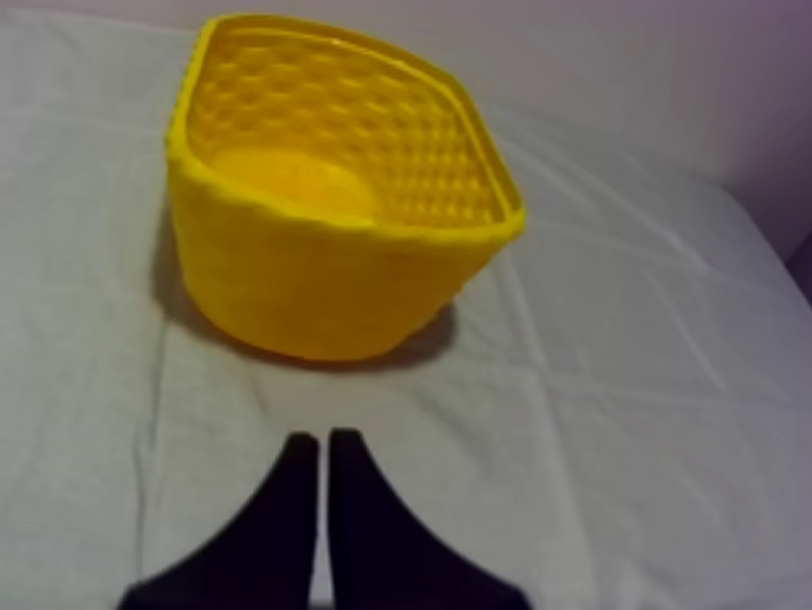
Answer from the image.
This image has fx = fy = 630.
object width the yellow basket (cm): 15.4
